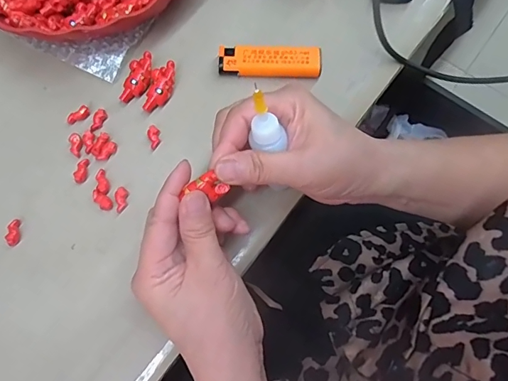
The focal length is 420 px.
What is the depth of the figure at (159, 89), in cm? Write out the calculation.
Edge pixels: (168, 60), (151, 112)
Physical size ≈ 4.2 cm
Size in the image = √((168 − 151)² + (112 − 60)²) = 55 px
Distance = focal length × physical size / size in the image = 420 × 4.2 / 55 = 32.1 cm
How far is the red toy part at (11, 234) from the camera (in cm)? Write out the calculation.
Edge pixels: (13, 219), (13, 247)
Physical size ≈ 2.0 cm
Size in the image = 247 − 219 = 28 px
Distance = focal length × physical size / size in the image = 420 × 2.0 / 28 = 30.0 cm
